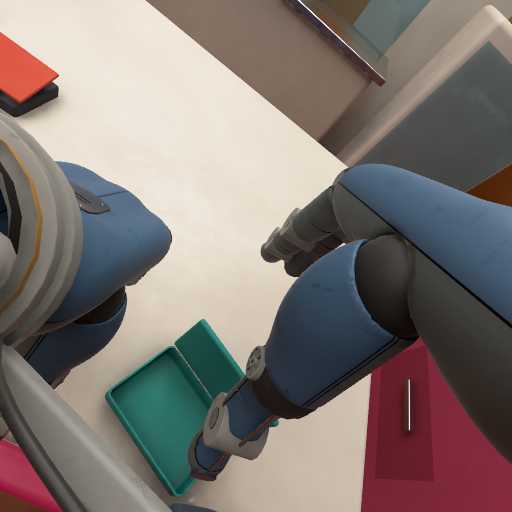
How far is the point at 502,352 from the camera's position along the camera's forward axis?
69mm

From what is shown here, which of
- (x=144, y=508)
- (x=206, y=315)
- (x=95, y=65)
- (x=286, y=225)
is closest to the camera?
(x=144, y=508)

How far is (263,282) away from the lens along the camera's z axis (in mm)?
620

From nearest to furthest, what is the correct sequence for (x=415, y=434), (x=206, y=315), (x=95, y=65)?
(x=206, y=315) < (x=95, y=65) < (x=415, y=434)

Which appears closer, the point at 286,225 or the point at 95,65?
the point at 286,225

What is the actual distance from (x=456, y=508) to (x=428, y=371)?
51.9 centimetres

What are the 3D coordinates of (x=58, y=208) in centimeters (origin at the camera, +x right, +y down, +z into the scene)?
(-6.2, -1.5, 9.9)

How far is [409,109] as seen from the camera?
2.041 m

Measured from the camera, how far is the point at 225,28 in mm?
2091

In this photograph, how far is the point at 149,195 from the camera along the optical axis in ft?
1.896

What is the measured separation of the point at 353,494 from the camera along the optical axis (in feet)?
1.665

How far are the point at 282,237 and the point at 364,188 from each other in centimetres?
12.3

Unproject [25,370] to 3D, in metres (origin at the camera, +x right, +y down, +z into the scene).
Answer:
(-0.067, 0.033, 0.093)

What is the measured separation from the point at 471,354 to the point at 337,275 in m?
0.050

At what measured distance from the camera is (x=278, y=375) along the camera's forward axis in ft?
0.459

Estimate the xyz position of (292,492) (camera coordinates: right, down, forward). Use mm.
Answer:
(53, 342, 460)

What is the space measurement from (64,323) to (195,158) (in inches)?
23.60

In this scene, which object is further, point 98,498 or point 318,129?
point 318,129

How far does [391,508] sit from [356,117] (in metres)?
2.705

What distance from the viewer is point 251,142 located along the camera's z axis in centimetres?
82.2

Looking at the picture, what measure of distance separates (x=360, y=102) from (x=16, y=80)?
2.721 m

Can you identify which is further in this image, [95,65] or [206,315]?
[95,65]

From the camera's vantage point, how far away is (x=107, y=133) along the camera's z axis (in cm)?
59.5
